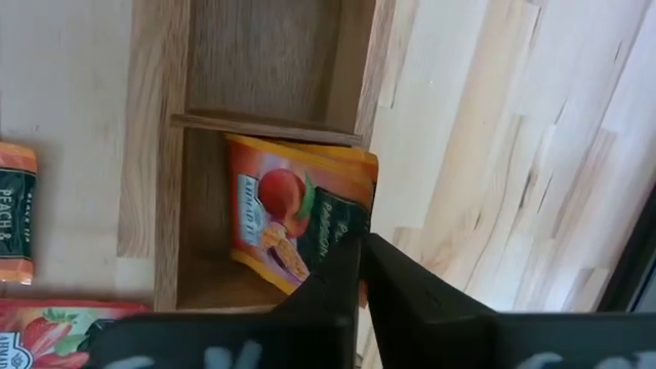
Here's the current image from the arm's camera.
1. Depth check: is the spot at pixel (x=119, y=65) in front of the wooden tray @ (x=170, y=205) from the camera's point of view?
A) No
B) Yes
A
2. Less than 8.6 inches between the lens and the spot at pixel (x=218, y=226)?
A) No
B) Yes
B
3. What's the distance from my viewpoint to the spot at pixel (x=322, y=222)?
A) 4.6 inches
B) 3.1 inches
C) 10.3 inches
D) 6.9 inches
A
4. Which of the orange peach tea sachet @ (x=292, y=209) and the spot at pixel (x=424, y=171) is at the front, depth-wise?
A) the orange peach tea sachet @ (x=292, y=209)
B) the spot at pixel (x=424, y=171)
A
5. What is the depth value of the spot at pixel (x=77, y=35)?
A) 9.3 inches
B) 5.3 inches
B
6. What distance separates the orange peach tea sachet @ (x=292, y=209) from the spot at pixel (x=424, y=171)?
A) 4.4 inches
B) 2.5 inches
A
